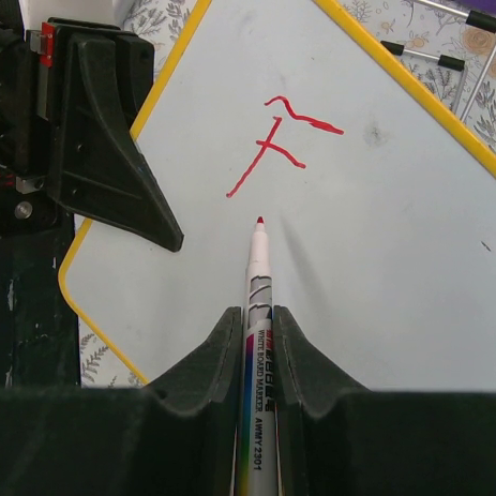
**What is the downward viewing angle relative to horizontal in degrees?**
70°.

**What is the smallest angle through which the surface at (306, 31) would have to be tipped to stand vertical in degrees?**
53°.

